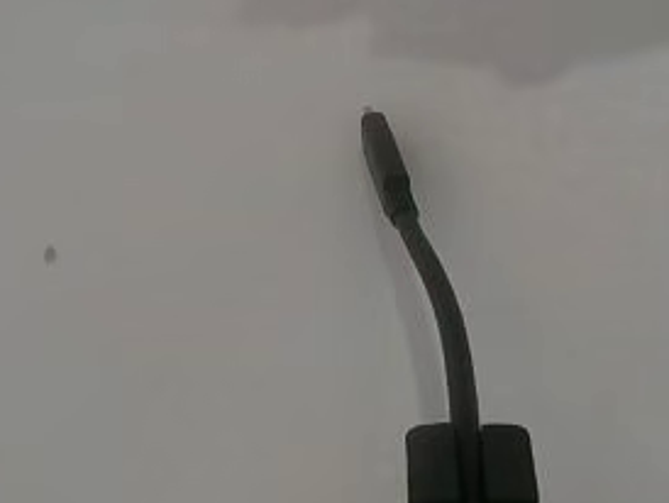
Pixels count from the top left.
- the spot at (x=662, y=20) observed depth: 22.5 centimetres
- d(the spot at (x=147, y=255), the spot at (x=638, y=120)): 12.4 centimetres
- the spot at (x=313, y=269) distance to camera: 22.6 centimetres
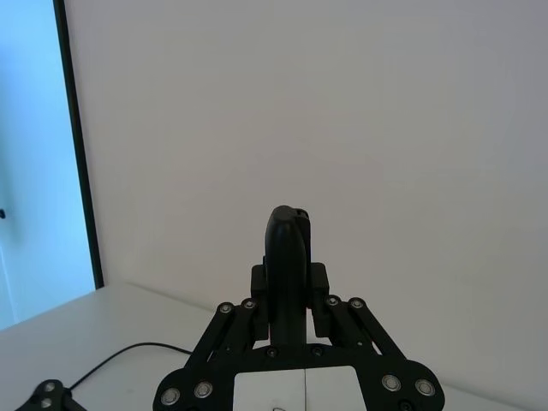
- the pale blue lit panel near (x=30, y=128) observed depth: 95.5 centimetres
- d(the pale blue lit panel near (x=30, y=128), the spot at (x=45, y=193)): 18.8 centimetres
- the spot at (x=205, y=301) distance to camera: 71.5 centimetres
